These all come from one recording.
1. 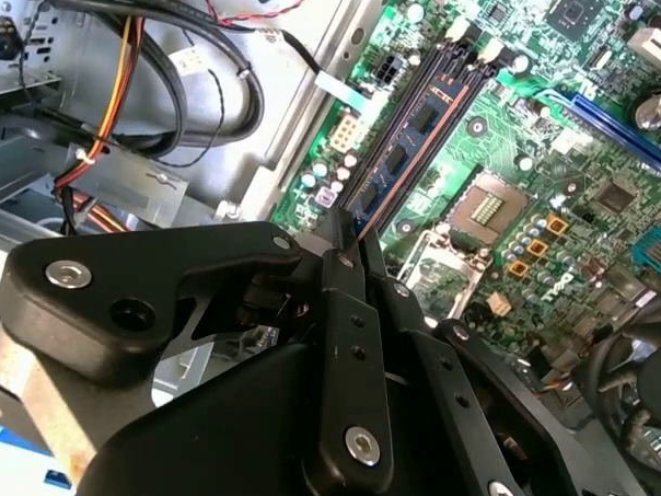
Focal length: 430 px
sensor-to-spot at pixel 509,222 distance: 280 mm
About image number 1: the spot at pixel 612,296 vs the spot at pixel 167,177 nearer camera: the spot at pixel 167,177
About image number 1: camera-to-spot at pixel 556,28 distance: 228 mm
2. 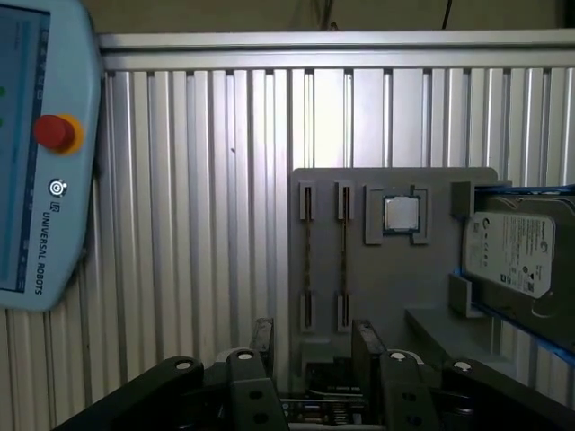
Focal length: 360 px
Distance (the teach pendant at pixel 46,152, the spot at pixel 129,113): 84 mm
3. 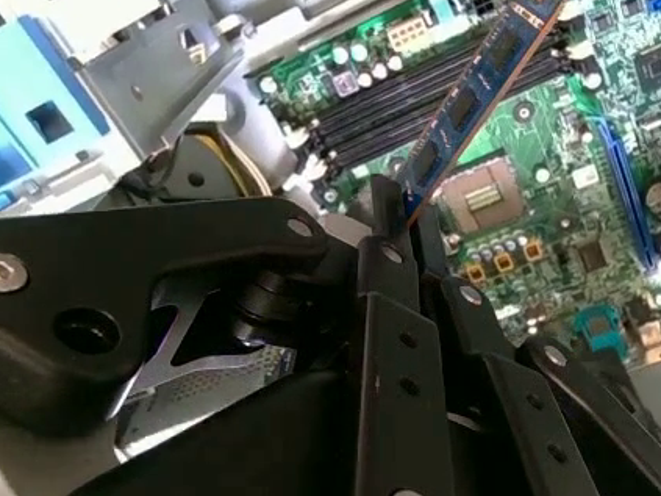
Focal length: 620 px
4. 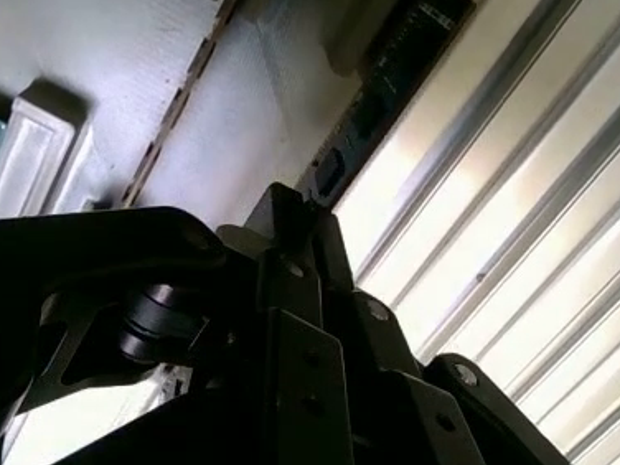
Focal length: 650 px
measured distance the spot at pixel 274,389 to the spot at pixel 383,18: 118 mm
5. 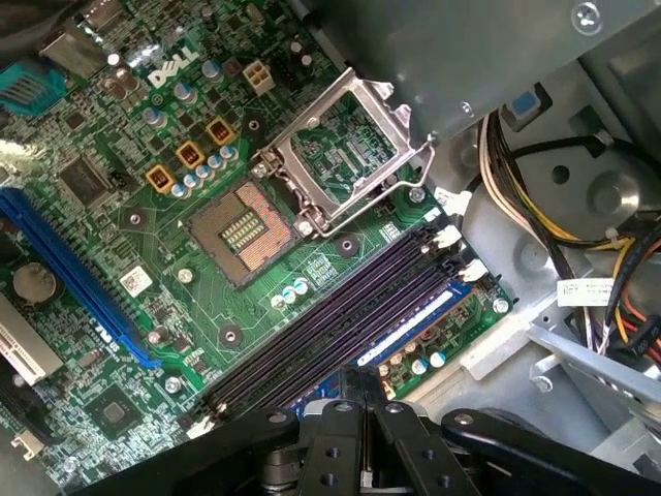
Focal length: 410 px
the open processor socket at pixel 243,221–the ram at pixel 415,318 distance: 96 mm
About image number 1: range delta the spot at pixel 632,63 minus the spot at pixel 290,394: 161 mm
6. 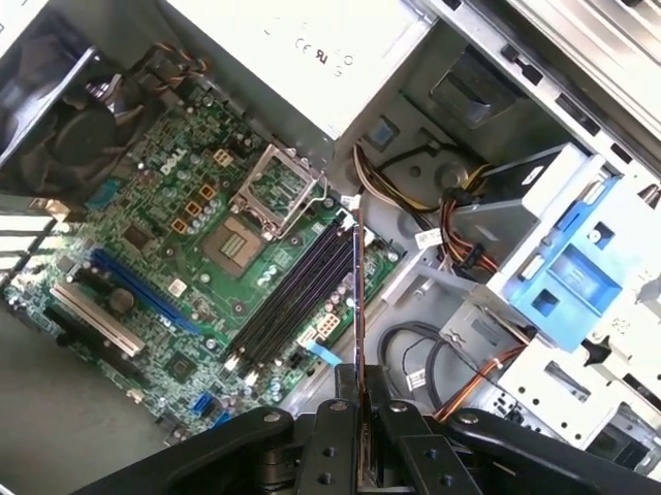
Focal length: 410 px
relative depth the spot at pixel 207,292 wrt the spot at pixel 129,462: 52 mm
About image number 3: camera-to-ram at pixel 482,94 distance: 134 mm
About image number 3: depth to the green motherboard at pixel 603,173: 343 mm
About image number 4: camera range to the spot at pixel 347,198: 204 mm
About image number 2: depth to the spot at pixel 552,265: 236 mm
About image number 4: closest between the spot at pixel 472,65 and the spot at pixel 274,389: the spot at pixel 274,389
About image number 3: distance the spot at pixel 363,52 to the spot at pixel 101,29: 159 mm
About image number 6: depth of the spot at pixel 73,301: 330 mm
